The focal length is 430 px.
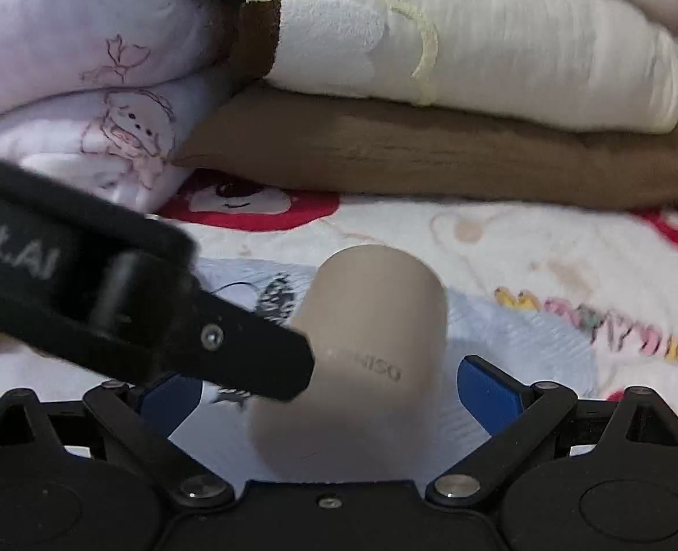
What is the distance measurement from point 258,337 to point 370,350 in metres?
0.065

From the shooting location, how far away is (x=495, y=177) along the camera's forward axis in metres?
0.421

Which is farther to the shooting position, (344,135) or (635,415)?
(344,135)

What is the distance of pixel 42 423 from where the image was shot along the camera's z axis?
64 millimetres

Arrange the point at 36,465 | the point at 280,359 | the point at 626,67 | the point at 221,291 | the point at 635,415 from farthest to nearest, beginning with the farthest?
1. the point at 626,67
2. the point at 221,291
3. the point at 280,359
4. the point at 635,415
5. the point at 36,465

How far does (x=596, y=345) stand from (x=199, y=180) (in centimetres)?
44.4

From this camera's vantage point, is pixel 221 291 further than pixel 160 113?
No

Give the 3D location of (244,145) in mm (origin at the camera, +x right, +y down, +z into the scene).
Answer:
(-96, -133, 417)

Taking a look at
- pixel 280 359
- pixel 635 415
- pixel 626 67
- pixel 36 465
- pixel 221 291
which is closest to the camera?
pixel 36 465

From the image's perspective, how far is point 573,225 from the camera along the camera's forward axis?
405mm

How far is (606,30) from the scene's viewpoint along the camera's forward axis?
1.048 feet

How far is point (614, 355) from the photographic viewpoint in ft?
0.896

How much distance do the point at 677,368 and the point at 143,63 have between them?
542 millimetres

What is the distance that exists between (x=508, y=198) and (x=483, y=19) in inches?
7.61

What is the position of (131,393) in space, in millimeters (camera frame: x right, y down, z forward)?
(-51, 29, 94)

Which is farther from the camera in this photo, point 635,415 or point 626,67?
point 626,67

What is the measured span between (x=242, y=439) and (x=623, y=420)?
0.178 meters

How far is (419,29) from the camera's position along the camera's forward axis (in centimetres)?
33.7

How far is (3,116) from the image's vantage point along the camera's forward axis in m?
0.321

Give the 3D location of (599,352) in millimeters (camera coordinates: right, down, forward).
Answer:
(196, 59, 277)

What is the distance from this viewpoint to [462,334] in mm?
269

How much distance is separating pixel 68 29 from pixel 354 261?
318 mm

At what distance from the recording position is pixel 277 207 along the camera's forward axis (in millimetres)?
443
